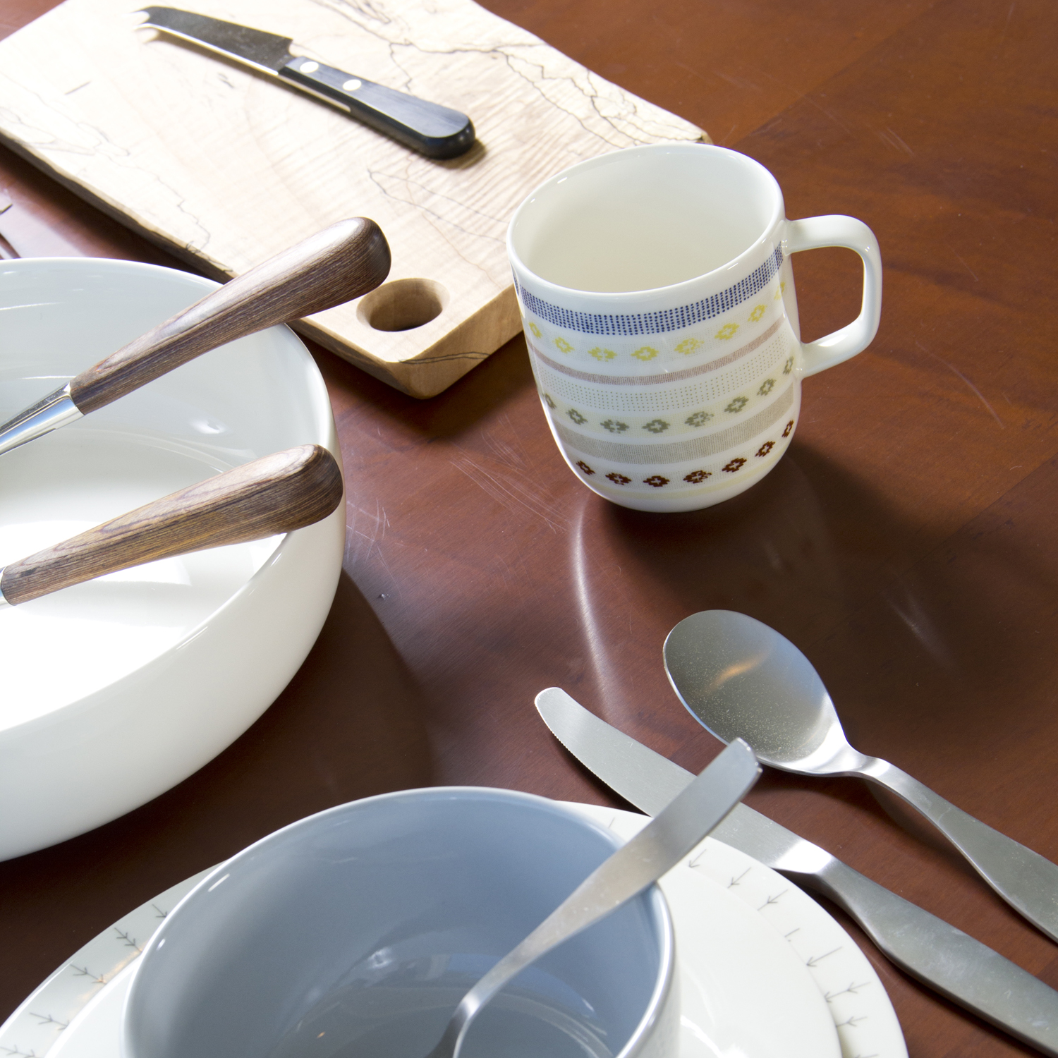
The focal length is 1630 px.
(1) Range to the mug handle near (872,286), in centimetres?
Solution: 50.4cm
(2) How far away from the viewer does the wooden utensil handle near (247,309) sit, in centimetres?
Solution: 50.7cm
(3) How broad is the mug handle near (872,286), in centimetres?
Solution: 3.0cm
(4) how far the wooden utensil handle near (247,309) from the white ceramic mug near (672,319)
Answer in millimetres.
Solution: 135mm
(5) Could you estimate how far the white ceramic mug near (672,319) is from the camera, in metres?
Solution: 0.465m
